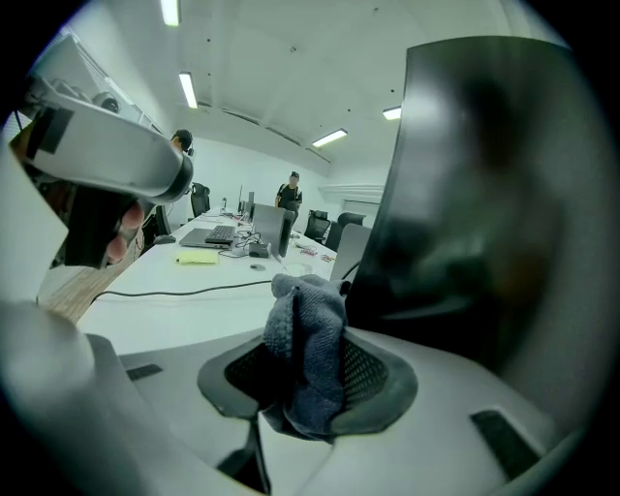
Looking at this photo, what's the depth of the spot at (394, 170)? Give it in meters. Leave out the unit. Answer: 0.1
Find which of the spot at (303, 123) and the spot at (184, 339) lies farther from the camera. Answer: spot at (303, 123)
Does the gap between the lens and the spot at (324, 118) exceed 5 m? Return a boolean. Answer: False
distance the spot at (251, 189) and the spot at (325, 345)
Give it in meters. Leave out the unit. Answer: 4.6
